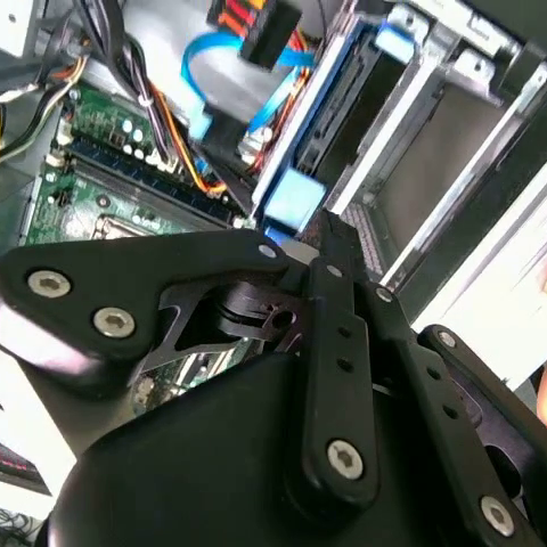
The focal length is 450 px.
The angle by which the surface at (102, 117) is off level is 4°.
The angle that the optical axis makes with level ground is 60°.
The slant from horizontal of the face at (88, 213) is 2°.
